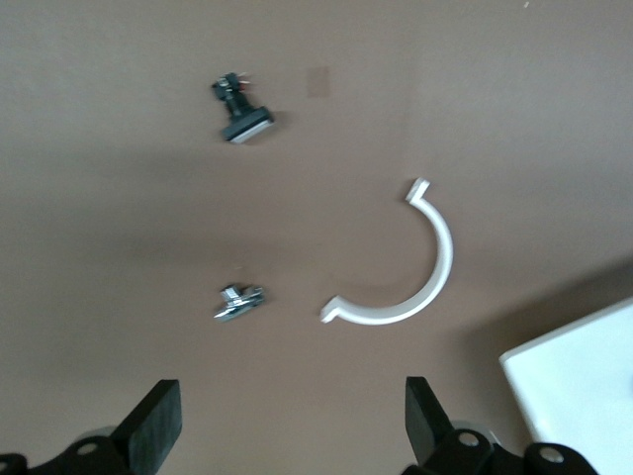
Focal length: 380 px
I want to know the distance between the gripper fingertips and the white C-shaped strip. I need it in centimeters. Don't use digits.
thirty centimetres
